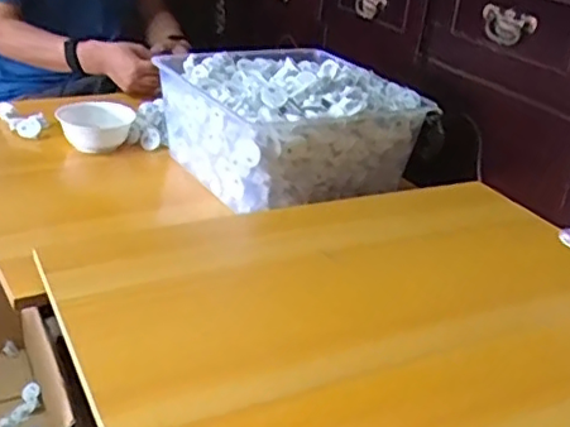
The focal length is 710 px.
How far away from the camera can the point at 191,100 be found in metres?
0.945

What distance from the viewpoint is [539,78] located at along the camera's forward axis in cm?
89.0

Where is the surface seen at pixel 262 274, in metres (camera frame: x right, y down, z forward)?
(-0.022, 0.060, 0.694)

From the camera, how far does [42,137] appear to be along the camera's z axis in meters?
1.088

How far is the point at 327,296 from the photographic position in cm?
68.1

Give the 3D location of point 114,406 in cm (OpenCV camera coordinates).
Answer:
(-12.8, 14.4, 52.9)

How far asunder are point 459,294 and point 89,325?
0.359 meters

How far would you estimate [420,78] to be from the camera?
3.670 feet

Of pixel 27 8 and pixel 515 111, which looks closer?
pixel 515 111

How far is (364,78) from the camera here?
1.012 meters

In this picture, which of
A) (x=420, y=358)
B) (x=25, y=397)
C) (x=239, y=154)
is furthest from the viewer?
(x=25, y=397)

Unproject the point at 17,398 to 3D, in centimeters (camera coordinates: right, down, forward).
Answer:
(-47.9, 33.1, 126.4)

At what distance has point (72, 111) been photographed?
1060 millimetres

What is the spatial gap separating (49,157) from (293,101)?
392mm

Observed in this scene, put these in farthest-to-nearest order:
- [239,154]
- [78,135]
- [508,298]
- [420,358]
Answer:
[78,135], [239,154], [508,298], [420,358]

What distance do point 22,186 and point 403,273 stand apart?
22.65 inches

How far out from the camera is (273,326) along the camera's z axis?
63.4 cm

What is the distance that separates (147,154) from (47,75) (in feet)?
1.701

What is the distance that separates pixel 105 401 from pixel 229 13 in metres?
1.317

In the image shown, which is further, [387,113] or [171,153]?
[171,153]

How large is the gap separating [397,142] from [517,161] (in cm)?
16.6

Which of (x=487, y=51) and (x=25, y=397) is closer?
(x=487, y=51)

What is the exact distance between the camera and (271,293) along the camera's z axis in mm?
669
